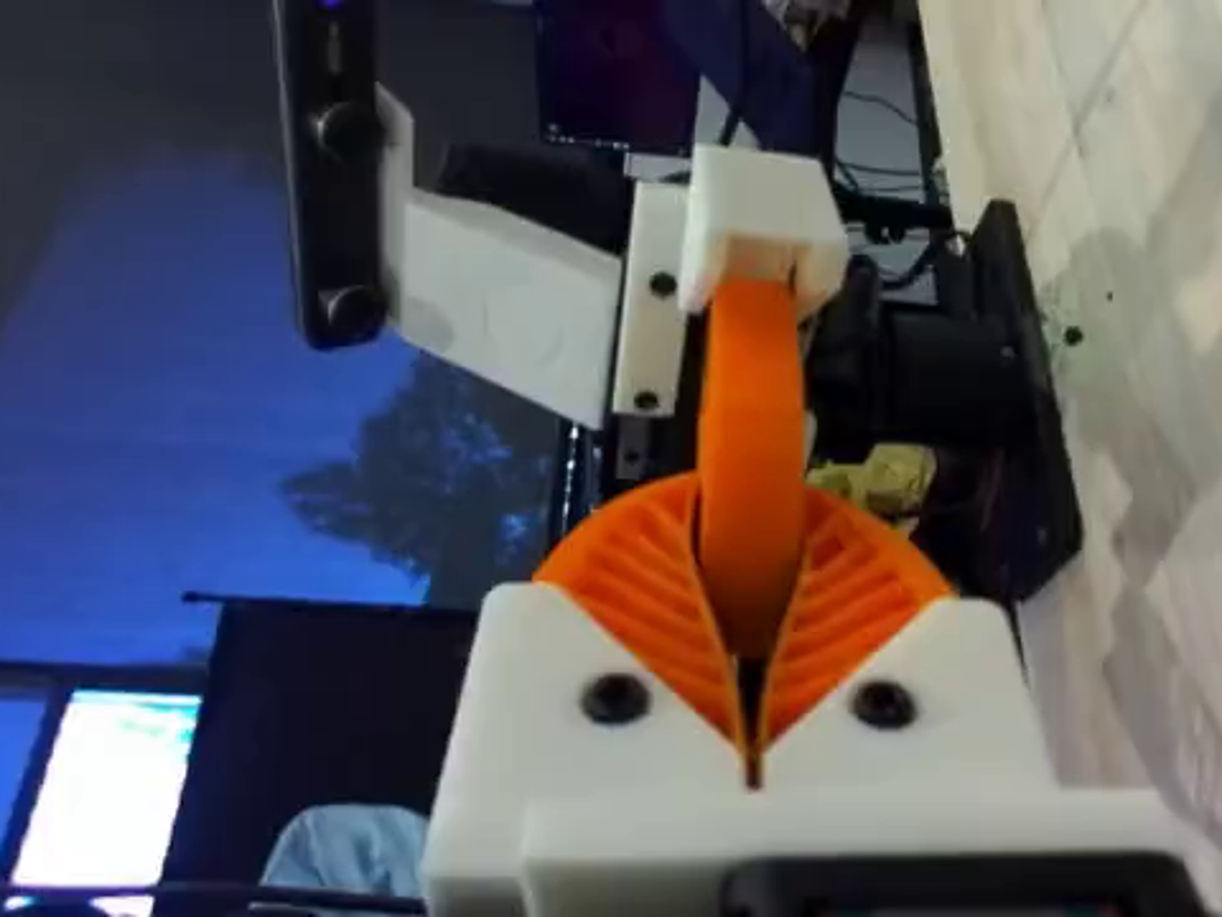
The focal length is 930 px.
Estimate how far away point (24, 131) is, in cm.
267.6
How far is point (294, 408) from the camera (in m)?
2.505
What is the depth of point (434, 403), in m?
2.577
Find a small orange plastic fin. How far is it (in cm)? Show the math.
Location: (752, 411)
Edge pixels: (698, 467), (803, 467)
Span in pixels = 803 - 698 = 105 px
Actual span ≈ 2.0 cm
Depth = focal length * actual span / span in pixels = 930 * 2.0 / 105 = 17.7 cm
